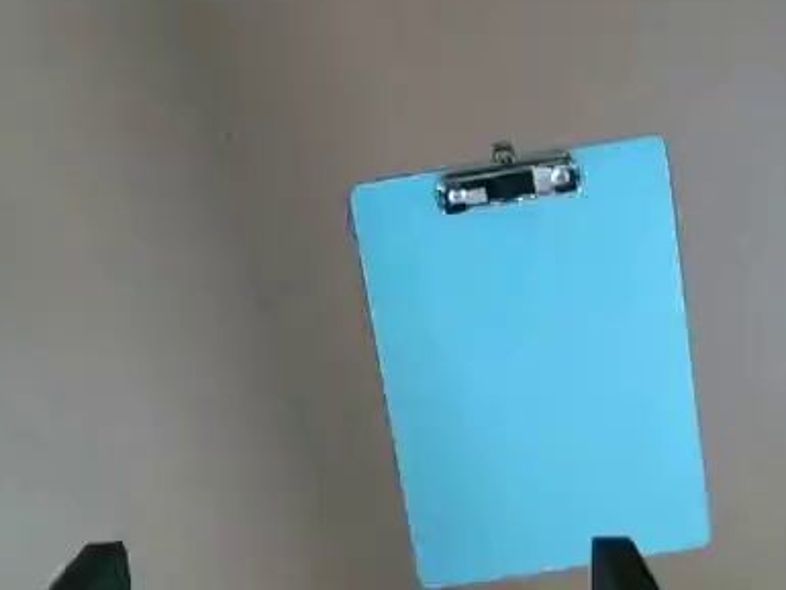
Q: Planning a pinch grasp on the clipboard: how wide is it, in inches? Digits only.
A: 8.7
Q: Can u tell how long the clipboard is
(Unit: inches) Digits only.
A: 12.5
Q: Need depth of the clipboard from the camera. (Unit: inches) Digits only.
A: 22.0
